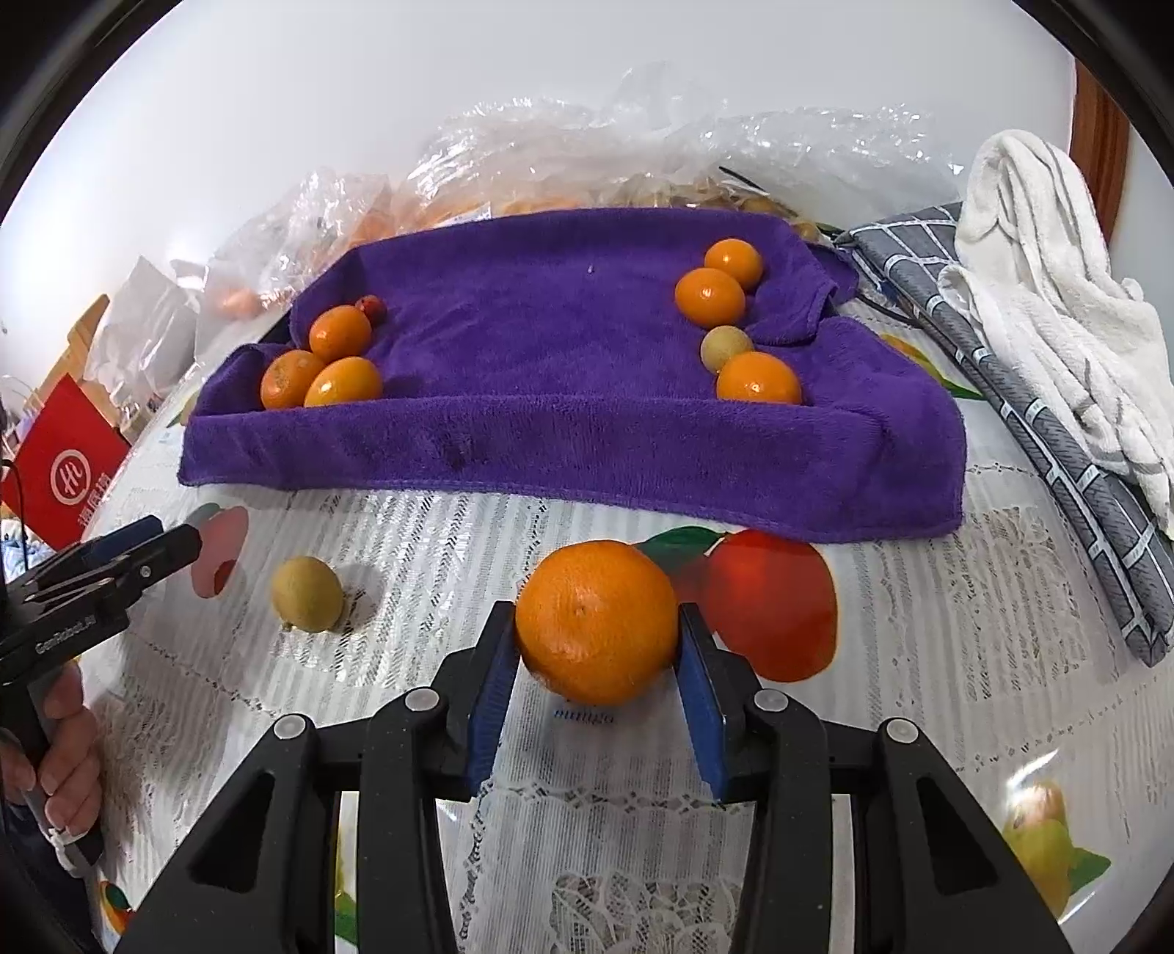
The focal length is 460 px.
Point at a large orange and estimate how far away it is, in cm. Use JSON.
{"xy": [596, 607], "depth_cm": 9.7}
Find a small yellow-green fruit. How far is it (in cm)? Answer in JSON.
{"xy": [303, 591], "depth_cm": 12.5}
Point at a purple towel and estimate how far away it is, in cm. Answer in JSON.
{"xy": [536, 352], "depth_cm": 21.3}
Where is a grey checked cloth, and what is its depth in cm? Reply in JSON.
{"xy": [902, 253], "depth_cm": 20.5}
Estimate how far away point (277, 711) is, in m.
0.119
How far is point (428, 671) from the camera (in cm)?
12.8
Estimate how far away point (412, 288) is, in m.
0.286
